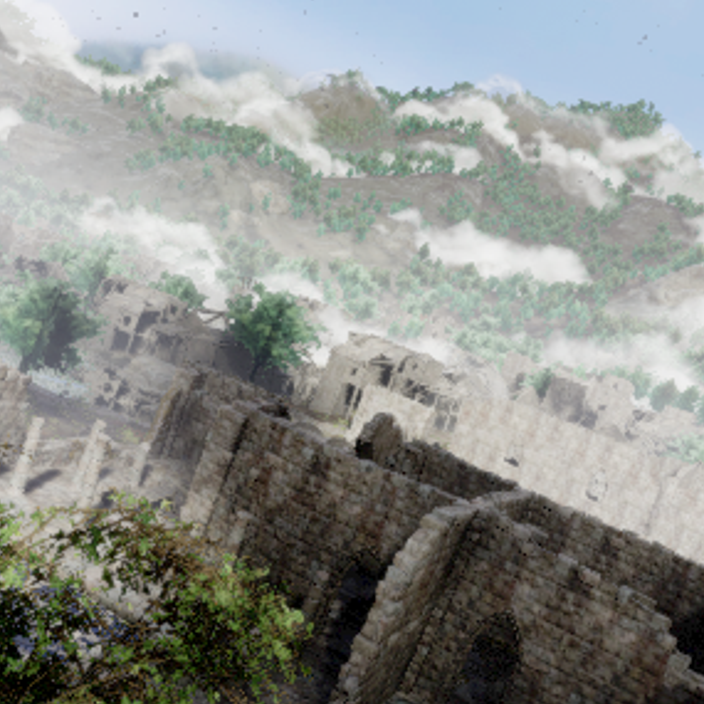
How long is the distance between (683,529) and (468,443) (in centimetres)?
2096

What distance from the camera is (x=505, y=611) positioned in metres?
25.9

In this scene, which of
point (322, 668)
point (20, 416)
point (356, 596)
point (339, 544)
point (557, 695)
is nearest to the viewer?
point (557, 695)

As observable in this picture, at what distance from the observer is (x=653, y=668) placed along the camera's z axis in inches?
942

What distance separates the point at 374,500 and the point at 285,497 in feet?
12.0

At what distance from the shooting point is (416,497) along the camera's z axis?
27781mm

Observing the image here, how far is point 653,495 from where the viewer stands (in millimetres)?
69110

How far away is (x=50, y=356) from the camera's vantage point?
52.9m

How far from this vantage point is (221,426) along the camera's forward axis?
30.9 m

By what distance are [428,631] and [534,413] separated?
51117 millimetres

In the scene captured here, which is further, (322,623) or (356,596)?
(356,596)

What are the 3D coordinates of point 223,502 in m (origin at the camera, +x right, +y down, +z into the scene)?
(-5.12, 6.13, 30.97)

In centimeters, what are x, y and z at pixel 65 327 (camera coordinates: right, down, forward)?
(-1931, -138, 5292)

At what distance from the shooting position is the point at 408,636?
25.2 m

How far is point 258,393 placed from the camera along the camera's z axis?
52556 millimetres

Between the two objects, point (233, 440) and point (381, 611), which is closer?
point (381, 611)

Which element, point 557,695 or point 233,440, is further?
point 233,440

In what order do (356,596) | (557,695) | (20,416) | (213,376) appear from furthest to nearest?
(213,376)
(20,416)
(356,596)
(557,695)

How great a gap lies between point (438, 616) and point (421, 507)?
12.2ft

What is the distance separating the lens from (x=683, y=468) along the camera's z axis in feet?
239

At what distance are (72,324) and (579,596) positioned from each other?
39454mm

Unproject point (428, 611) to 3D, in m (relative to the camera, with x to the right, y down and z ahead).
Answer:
(2.54, 8.81, 26.09)

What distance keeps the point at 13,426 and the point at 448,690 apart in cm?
2121
